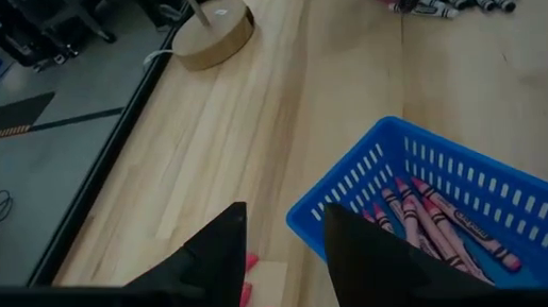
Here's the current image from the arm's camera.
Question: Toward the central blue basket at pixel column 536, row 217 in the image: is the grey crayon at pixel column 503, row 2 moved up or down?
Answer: down

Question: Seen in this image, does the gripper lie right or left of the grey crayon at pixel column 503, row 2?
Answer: left

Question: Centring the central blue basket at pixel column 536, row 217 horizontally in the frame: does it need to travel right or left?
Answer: left

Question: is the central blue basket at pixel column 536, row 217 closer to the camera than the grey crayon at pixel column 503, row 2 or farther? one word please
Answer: closer

